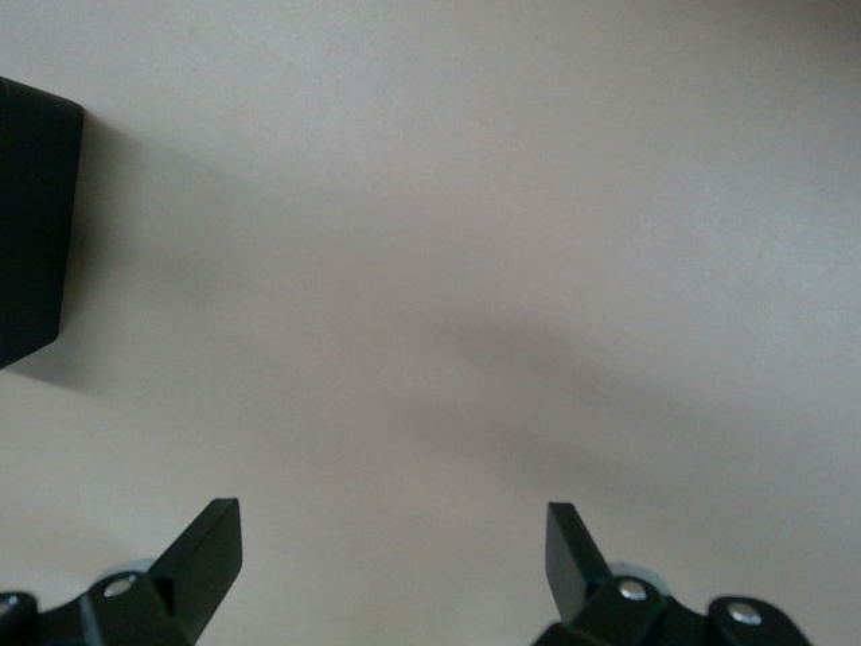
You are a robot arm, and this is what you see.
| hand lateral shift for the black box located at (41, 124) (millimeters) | left: 286 |
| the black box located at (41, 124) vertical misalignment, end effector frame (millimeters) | up: 185 |
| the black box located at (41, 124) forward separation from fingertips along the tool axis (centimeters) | 25 |
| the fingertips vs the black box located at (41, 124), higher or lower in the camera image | lower |
